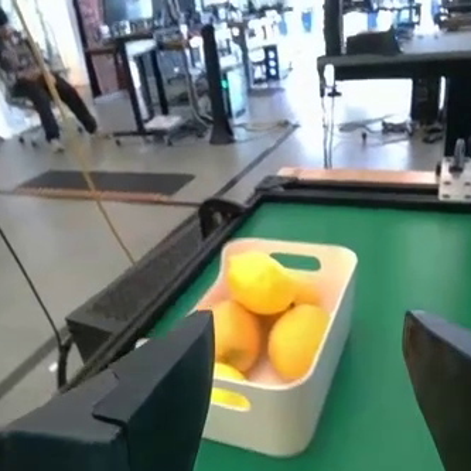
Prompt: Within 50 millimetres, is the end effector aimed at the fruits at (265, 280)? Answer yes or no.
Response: No.

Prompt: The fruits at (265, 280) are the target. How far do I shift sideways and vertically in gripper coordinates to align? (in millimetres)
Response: Left: 15 millimetres / down: 99 millimetres.

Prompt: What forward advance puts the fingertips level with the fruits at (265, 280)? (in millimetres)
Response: 273 millimetres.

